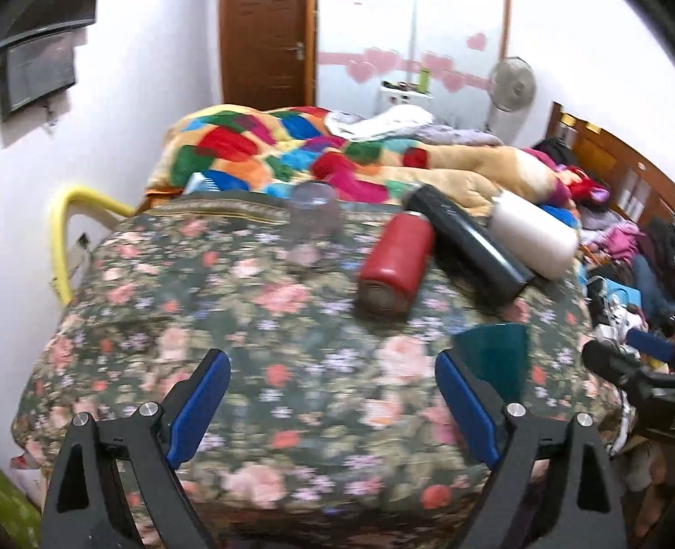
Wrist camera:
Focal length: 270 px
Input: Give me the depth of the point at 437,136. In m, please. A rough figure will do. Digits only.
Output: 0.74
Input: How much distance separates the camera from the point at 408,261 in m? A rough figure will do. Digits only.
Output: 0.25
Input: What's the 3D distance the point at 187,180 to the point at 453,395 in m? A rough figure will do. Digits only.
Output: 0.71
